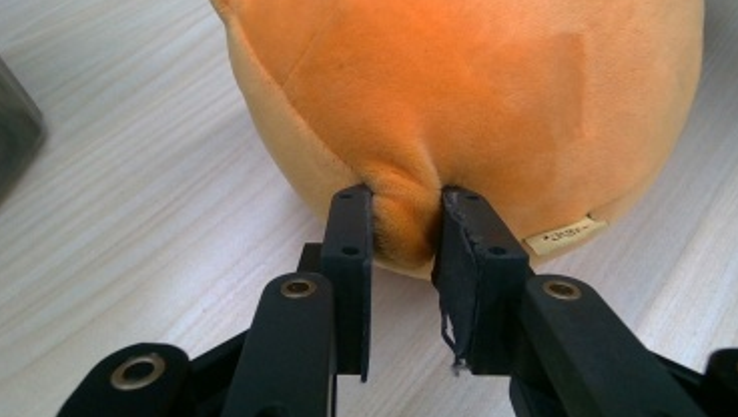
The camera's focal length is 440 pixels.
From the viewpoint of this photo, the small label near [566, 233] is 11.0 cm away.
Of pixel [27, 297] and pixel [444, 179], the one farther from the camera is pixel [27, 297].
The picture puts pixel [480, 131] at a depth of 9.5 cm.
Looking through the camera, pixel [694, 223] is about 17.5 cm away.
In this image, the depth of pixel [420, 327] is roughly 15.6 cm.
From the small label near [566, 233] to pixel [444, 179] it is 3.6 cm.
